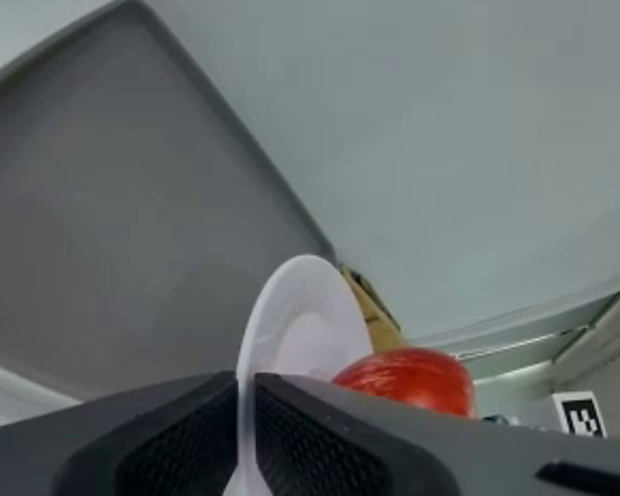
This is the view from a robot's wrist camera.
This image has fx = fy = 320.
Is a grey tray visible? yes
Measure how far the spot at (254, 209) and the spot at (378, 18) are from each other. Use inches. 11.9
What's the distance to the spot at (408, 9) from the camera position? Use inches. 13.9
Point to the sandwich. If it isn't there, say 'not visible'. not visible
